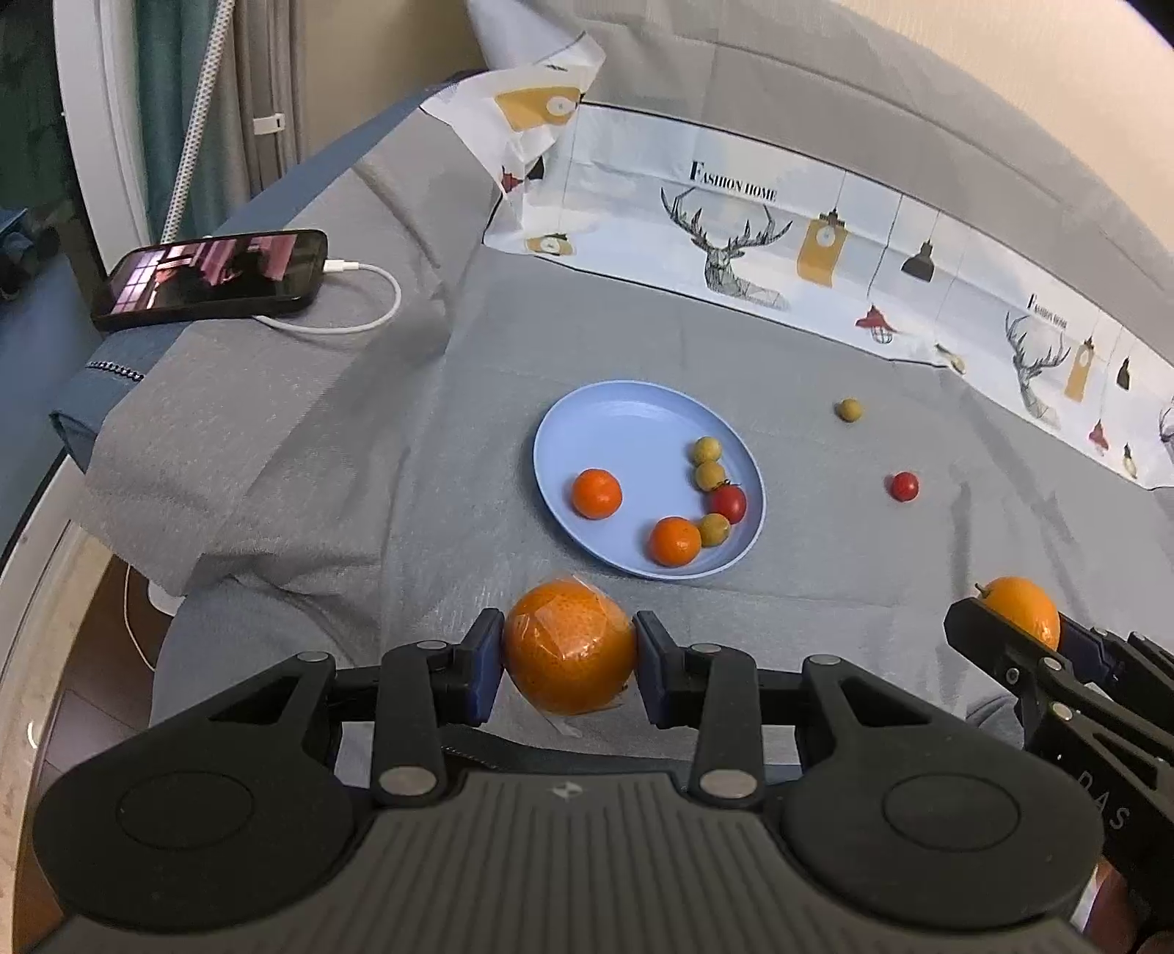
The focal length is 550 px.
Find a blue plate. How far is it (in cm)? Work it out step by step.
Position in the image: (588, 412)
Edges: (544, 415), (751, 546)
Size in the image = √((751 - 544)² + (546 - 415)²) = 245 px
Physical size ≈ 19.7 cm
Distance from the camera = focal length × physical size / size in the image = 550 × 19.7 / 245 = 44.2 cm
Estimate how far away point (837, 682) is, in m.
0.083
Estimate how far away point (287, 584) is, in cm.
27.3
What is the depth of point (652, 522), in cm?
42.7
